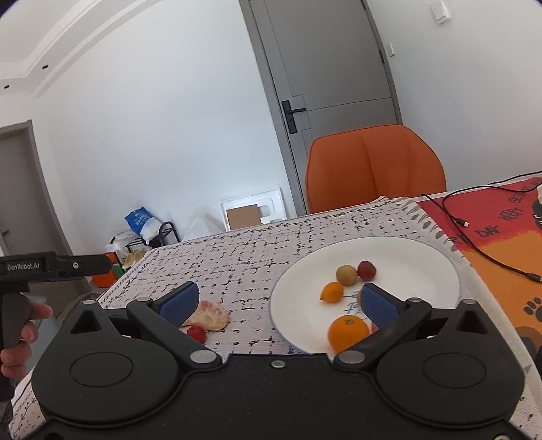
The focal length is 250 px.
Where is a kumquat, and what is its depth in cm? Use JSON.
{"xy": [332, 291], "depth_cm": 27.6}
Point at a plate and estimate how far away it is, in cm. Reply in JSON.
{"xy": [423, 257], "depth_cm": 26.7}
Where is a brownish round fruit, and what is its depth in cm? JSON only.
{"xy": [346, 274], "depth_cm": 29.6}
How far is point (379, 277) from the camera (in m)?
0.294
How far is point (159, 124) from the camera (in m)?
1.689
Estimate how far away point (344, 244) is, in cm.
34.1
